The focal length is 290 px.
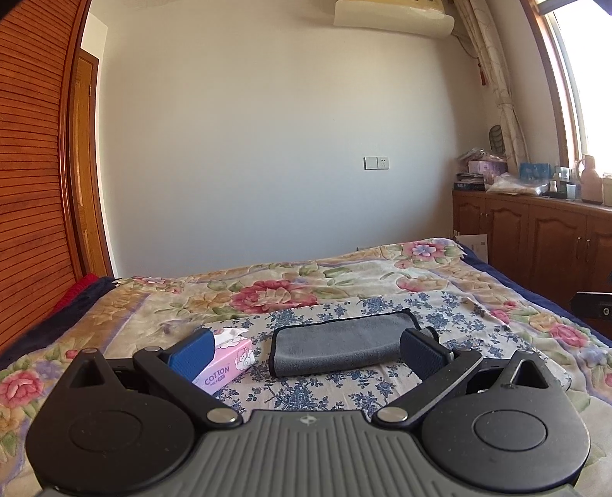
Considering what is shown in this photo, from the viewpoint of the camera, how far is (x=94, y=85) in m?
1.39

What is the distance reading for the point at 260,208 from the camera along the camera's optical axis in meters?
1.79

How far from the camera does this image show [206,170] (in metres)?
1.70

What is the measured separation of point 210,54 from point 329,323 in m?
1.88

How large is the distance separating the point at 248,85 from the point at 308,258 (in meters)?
1.20

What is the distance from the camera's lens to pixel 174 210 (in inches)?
68.20

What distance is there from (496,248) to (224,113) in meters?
1.86

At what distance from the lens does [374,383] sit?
39.1cm

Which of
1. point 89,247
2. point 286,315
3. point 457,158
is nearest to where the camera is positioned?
point 286,315

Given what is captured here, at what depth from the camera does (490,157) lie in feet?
4.96

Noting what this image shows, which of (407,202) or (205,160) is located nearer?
(205,160)

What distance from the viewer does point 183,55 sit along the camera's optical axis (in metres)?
1.51

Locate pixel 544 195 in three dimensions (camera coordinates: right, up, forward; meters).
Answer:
(1.225, 0.298, 1.092)

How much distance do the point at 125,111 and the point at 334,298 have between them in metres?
1.87

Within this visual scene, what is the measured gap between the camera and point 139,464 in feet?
0.12

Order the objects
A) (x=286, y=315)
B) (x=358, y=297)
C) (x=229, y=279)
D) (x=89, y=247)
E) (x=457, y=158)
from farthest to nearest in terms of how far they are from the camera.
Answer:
(x=457, y=158)
(x=89, y=247)
(x=229, y=279)
(x=358, y=297)
(x=286, y=315)

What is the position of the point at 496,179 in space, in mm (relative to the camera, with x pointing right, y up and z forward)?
(1142, 431, 1426)

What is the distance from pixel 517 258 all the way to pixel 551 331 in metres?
1.02

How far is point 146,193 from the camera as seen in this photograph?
1.69 meters

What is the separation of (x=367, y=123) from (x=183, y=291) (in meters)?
1.50

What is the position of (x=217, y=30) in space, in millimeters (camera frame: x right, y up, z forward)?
(-607, 1517, 1497)

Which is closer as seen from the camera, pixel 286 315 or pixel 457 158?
pixel 286 315

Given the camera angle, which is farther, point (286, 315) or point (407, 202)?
point (407, 202)
